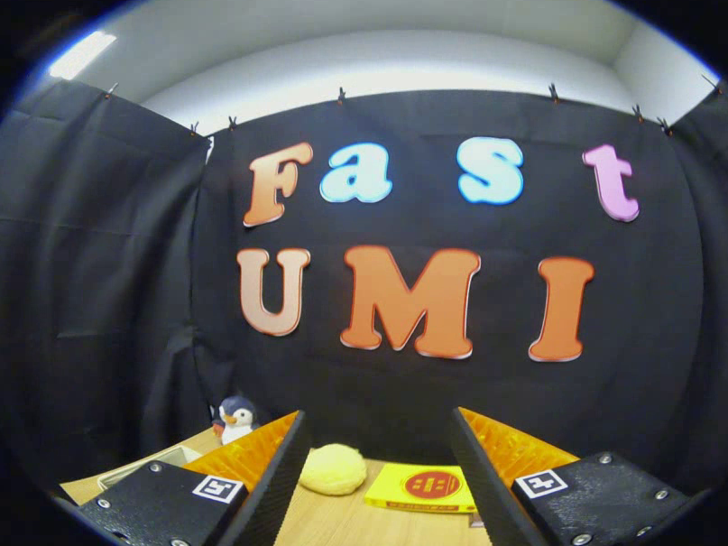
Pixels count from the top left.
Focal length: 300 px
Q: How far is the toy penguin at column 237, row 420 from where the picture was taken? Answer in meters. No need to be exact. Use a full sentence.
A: The toy penguin at column 237, row 420 has a depth from the camera of 0.61 m.
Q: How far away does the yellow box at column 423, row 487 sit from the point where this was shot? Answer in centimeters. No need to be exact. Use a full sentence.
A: In this image, the depth of the yellow box at column 423, row 487 is roughly 48 cm.
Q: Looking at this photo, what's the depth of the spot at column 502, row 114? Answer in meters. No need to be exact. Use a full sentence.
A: Seen from the camera, the spot at column 502, row 114 lies at a depth of 0.75 m.
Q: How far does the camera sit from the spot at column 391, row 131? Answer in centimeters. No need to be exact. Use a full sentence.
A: The distance from the camera to the spot at column 391, row 131 is 87 cm.
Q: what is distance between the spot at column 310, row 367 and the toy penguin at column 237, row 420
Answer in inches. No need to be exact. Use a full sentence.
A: Going straight from the spot at column 310, row 367 to the toy penguin at column 237, row 420 covers 12 in.
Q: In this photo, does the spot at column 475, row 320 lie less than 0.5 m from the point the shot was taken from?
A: No.
